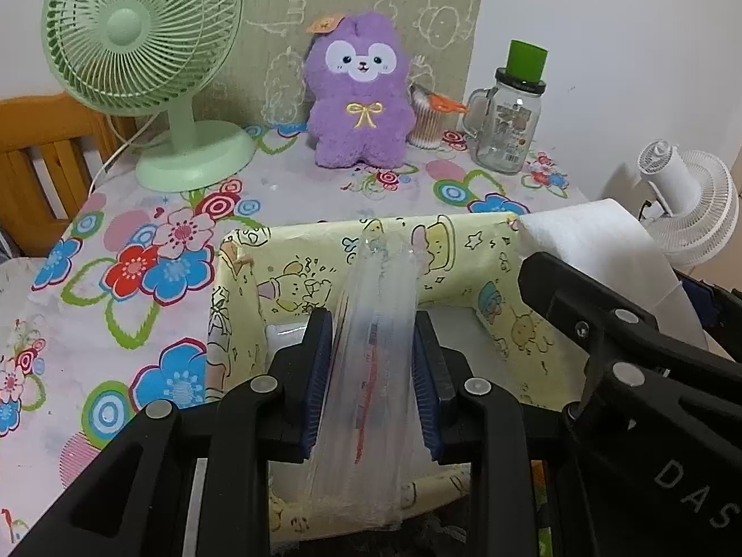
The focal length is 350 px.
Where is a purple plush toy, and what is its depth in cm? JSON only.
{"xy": [361, 117], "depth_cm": 40.9}
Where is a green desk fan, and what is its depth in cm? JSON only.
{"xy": [140, 19], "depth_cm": 21.4}
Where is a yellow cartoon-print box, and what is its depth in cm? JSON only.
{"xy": [272, 276], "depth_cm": 21.2}
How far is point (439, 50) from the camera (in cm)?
48.8
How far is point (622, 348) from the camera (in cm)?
6.2
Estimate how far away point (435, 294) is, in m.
0.259
